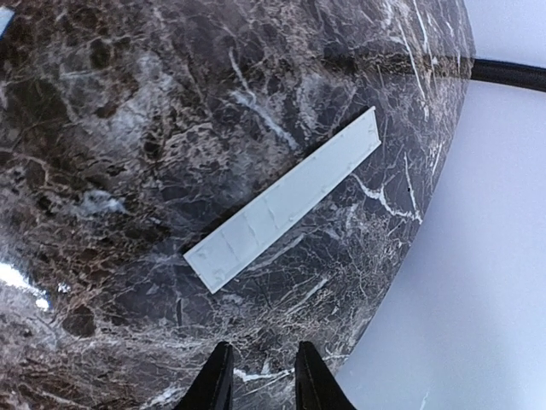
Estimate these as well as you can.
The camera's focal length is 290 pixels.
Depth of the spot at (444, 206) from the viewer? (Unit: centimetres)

about 35.5 centimetres

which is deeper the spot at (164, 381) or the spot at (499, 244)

the spot at (499, 244)

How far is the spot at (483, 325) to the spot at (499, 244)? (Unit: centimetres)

about 10.6 centimetres

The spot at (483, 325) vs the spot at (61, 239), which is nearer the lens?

the spot at (61, 239)

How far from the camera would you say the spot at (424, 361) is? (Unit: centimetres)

about 29.4 centimetres

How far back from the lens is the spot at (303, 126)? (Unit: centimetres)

about 14.8 centimetres

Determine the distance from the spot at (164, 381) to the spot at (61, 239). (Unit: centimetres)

about 10.3 centimetres

